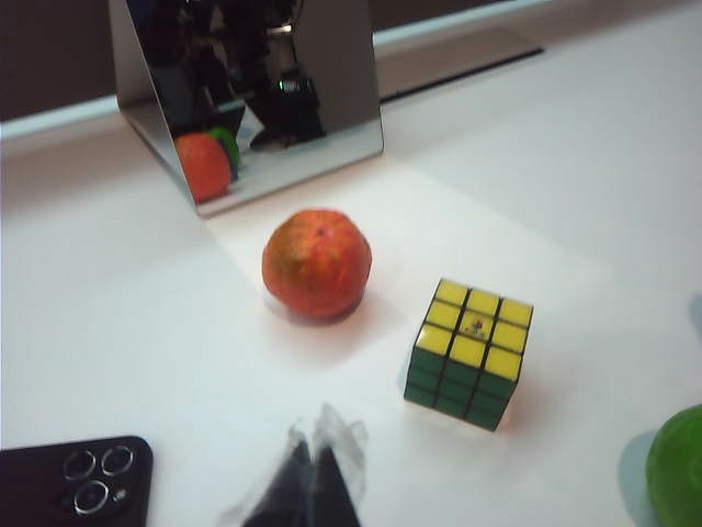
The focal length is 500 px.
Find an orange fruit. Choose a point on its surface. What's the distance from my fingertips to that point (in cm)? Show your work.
Where the fingertips would meet: at (311, 464), depth ≈ 9.5 cm
Orange fruit: at (315, 265), depth ≈ 30.8 cm
Ahead = object depth - fingertip depth = 30.8 - 9.5 = 21.3 cm
Right of the fingertips ≈ -1.9 cm
Down from the fingertips ≈ -3.8 cm
Straight-line distance = √(ahead² + right² + down²) = √(21.3² + (-1.9)² + (-3.8)²) = 21.7 cm
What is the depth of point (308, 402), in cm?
30.9
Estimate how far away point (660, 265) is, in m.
0.404
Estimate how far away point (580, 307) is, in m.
0.370
